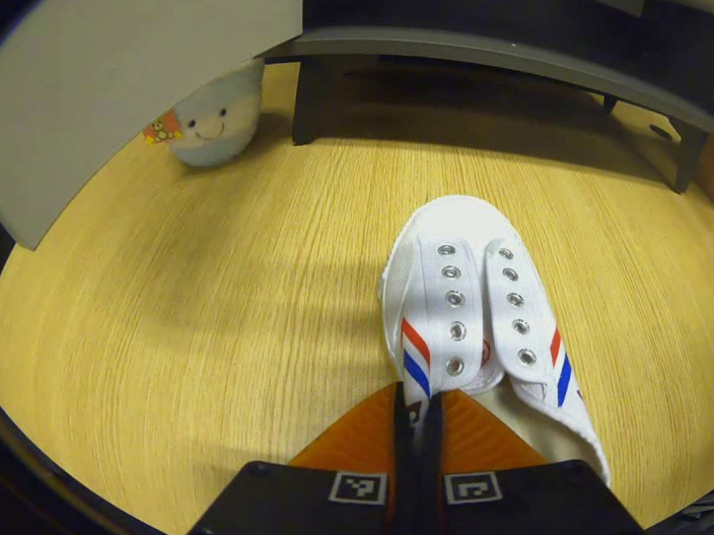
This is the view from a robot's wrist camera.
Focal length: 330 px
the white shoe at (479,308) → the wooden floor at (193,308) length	174 mm
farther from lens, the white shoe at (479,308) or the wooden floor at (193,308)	the wooden floor
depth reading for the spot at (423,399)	116 mm
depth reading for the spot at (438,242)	152 mm
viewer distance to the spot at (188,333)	186 mm
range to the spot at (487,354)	125 mm
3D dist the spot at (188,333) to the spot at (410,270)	148 mm
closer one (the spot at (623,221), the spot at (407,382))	the spot at (407,382)
